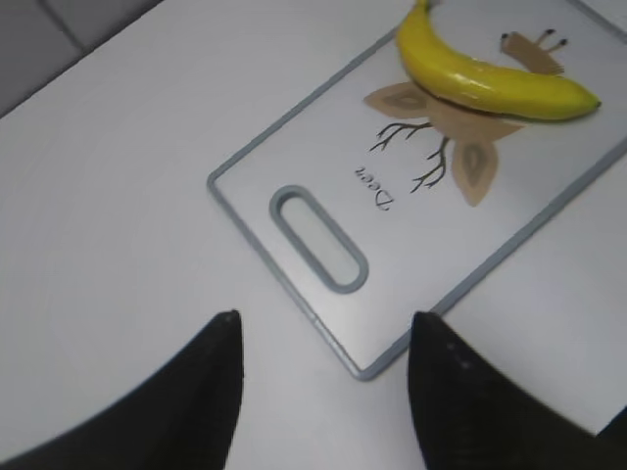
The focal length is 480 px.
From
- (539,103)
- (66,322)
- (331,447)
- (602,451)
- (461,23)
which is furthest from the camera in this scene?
(461,23)

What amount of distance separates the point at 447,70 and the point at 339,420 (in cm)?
29.3

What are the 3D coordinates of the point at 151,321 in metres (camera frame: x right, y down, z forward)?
(-0.141, 0.086, 0.411)

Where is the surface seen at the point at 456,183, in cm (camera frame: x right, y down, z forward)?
(11.7, -3.1, 40.3)

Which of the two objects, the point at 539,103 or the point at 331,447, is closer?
the point at 331,447

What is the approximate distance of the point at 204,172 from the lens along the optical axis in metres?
0.447

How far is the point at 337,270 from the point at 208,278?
0.113m

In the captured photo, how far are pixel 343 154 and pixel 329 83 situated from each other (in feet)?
0.245

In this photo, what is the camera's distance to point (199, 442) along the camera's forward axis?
0.086 m

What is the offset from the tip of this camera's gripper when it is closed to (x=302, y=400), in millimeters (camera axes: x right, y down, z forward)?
(-13, 108, 255)

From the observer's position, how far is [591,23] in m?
0.432

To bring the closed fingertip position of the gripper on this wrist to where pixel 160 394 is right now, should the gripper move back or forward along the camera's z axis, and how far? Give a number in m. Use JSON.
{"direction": "back", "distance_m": 0.039}

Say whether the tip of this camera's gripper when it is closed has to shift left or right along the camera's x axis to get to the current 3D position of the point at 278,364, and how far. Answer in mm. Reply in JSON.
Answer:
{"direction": "left", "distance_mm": 32}

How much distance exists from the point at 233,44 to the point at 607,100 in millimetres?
346

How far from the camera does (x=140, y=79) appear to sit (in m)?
0.491

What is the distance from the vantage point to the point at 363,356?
371 mm

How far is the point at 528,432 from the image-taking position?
7.0 centimetres

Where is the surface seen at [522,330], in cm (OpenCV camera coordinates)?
(15.6, 8.3, 36.7)

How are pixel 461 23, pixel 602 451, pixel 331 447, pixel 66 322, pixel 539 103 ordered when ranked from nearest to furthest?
pixel 602 451, pixel 331 447, pixel 539 103, pixel 66 322, pixel 461 23

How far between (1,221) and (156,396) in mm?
472

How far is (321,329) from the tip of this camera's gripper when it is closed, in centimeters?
27.0

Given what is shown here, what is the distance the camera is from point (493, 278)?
382mm

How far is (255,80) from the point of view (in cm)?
47.0

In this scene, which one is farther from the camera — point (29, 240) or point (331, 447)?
point (29, 240)

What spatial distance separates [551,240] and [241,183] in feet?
0.863

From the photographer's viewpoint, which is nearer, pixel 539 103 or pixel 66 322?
pixel 539 103

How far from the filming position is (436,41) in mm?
413
